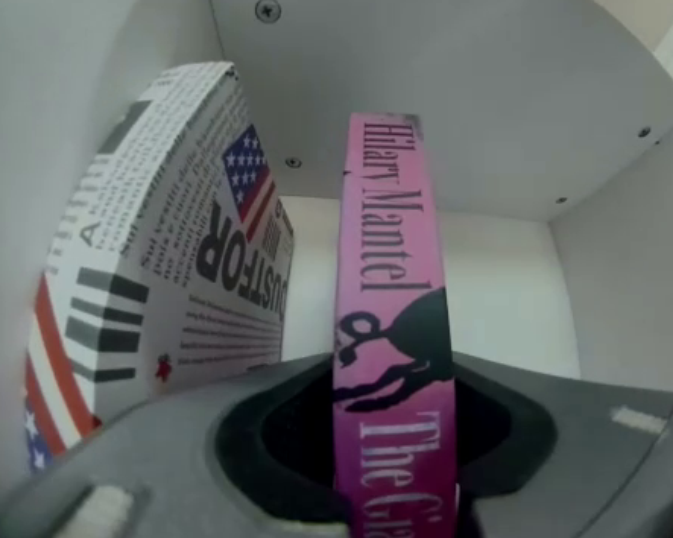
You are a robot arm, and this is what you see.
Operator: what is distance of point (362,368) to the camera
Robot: approximately 6.6 cm
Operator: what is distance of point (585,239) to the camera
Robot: approximately 17.8 cm
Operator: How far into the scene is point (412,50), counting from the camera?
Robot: approximately 9.1 cm
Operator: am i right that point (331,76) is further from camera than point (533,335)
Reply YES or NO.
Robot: NO
